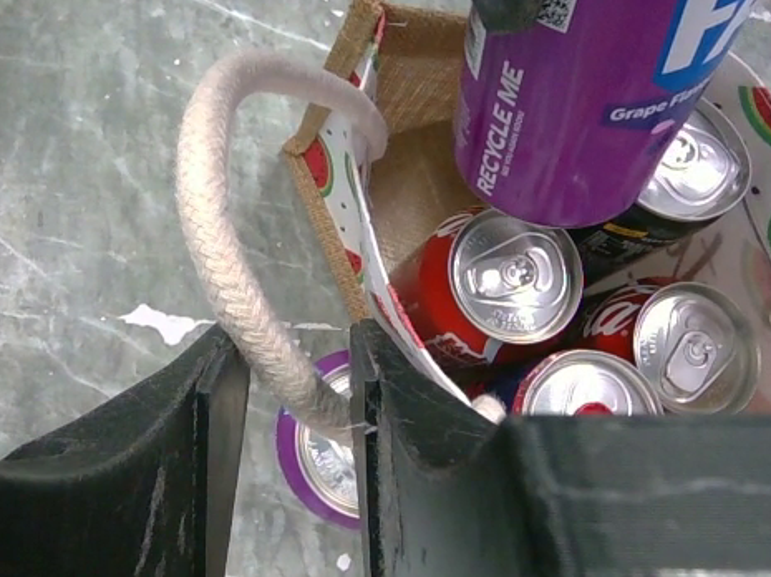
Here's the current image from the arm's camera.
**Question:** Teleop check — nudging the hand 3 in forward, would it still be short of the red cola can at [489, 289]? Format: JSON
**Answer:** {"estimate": false}

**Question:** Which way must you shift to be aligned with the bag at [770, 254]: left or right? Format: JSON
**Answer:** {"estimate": "right"}

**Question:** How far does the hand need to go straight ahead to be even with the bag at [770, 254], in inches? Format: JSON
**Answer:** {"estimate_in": 3.0}

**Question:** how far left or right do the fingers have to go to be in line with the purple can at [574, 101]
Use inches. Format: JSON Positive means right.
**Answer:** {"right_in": 2.5}

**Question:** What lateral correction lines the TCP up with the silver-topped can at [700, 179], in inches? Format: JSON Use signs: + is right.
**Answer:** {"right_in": 5.4}

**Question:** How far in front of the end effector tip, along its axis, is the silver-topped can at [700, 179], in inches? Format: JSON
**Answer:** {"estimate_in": 3.3}

